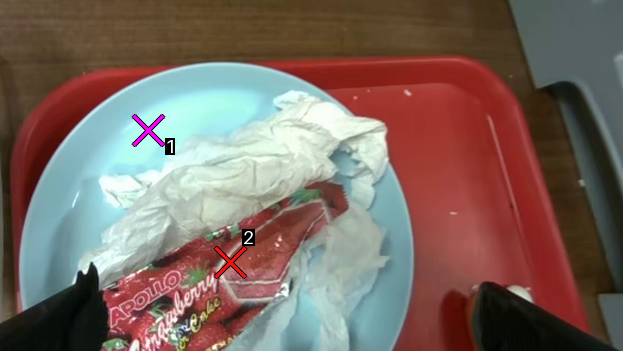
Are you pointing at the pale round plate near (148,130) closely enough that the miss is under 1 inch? Nope
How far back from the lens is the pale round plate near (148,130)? 7.6 inches
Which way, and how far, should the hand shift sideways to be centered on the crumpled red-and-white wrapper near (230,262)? Left 1.0 inches
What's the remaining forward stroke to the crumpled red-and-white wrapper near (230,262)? 2.6 inches
